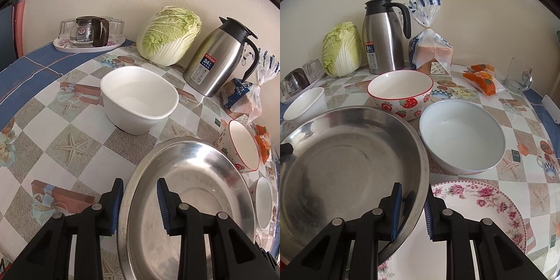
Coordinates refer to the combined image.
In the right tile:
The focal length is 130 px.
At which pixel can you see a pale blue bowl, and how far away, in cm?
[462,135], 19.4 cm

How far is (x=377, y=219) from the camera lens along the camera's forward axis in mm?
64

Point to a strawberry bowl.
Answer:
[400,95]

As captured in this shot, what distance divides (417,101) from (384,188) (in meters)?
0.134

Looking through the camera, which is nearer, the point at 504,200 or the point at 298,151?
the point at 504,200

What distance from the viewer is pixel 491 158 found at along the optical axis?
0.491 feet

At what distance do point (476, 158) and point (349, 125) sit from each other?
19.5 cm

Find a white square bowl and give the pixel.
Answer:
(306, 106)

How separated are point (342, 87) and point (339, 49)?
136 mm

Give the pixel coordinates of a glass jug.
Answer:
(518, 75)

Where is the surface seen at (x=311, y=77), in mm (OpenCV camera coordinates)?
(-490, -307, 407)

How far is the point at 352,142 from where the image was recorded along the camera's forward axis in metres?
0.173

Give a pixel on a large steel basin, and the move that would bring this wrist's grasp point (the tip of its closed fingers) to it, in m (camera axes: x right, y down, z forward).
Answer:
(339,172), offset (-0.096, -0.008, 0.019)

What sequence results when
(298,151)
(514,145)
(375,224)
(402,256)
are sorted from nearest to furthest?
(375,224), (402,256), (298,151), (514,145)

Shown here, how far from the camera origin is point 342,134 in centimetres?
18.0

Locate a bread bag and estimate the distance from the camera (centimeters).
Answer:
[430, 49], 29.3 centimeters

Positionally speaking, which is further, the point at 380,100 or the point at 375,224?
the point at 380,100

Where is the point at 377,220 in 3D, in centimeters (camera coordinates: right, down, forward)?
(-2.4, 4.6, 6.4)

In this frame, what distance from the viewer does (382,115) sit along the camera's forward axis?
172 mm

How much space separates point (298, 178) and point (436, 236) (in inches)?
7.93

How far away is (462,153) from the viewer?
0.183 metres

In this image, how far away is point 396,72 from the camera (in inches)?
9.79

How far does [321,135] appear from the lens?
174 mm
